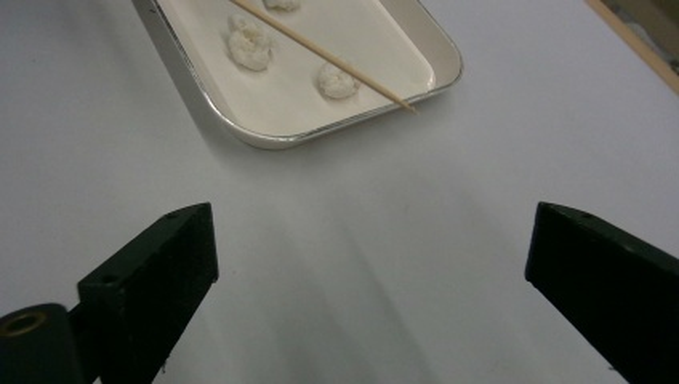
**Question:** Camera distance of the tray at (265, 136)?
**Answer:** Its depth is about 14.1 cm.

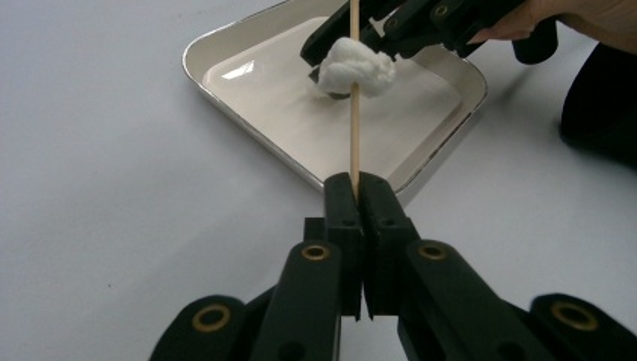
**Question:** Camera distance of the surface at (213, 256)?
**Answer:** Its depth is about 14.3 cm.

